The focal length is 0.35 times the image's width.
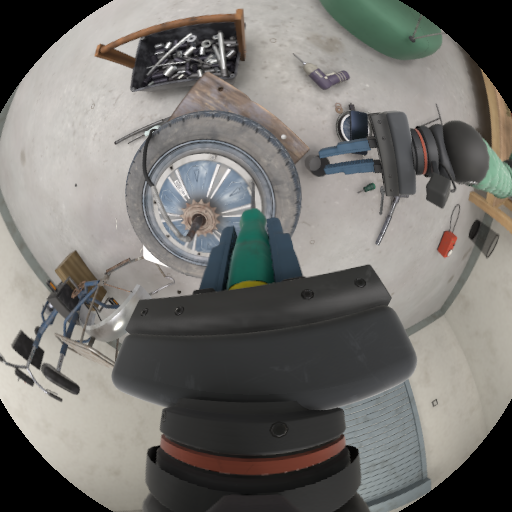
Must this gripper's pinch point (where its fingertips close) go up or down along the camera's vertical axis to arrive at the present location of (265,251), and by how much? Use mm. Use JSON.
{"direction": "down", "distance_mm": 18}

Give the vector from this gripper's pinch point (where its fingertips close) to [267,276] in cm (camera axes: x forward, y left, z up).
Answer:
(-6.2, -0.9, -3.1)

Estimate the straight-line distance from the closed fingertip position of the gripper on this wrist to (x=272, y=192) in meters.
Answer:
0.186

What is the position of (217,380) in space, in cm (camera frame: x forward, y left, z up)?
(4.0, 1.1, -3.5)

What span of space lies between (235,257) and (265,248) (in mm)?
20

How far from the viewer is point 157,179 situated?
29.1 centimetres

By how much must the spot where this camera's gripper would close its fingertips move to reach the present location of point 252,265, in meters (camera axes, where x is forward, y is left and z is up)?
(-0.058, -0.001, -0.026)

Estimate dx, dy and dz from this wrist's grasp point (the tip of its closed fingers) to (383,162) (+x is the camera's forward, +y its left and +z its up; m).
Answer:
(0.006, -0.161, 0.095)

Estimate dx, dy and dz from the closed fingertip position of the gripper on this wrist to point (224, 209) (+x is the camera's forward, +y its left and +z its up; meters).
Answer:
(0.158, 0.054, 0.063)

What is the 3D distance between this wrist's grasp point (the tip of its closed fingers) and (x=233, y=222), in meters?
0.187

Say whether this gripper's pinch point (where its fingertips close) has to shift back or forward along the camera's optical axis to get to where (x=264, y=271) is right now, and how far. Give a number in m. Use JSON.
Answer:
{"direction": "back", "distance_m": 0.060}

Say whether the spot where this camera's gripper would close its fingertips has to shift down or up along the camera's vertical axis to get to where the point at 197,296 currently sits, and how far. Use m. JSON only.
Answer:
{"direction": "down", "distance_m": 0.038}

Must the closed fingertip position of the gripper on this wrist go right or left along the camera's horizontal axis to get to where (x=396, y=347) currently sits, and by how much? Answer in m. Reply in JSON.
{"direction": "right", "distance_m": 0.042}

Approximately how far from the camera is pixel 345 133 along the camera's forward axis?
1.567 feet

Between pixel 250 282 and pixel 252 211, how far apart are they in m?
0.090

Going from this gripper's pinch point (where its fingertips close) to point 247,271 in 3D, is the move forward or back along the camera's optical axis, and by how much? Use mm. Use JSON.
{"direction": "back", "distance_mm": 61}

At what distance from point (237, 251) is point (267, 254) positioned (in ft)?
0.060

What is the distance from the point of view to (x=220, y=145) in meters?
0.260

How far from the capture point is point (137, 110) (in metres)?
0.400

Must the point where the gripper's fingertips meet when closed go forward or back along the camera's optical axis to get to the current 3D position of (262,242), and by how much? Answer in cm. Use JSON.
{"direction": "back", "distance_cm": 3.9}
